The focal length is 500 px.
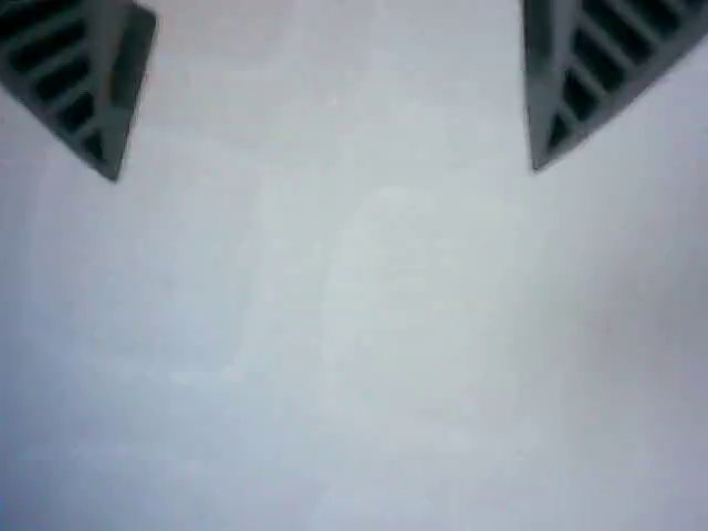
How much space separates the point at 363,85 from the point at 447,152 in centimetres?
5.4

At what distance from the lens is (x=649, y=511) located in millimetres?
227

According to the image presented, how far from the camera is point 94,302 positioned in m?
0.23

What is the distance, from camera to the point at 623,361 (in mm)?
237

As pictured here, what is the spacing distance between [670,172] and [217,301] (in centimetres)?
23.3

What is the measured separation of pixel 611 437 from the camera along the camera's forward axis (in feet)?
0.76

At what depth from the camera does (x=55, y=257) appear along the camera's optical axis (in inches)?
9.17

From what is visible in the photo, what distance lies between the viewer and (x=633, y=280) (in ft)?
0.80

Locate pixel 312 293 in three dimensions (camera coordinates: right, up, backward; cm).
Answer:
(-1.9, -1.3, -23.6)

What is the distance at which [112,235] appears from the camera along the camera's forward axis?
23.6cm

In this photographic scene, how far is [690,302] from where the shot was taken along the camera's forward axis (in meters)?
0.24

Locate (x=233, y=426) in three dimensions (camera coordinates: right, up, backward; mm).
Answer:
(-54, -72, -225)

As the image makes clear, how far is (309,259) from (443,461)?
111 mm

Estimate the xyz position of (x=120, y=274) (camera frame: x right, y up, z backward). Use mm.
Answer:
(-109, -4, -233)

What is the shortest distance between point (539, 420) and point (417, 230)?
10.5 cm

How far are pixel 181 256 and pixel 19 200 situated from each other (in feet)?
0.27

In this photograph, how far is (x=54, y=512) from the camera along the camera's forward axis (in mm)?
216

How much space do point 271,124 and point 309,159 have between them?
0.085 feet
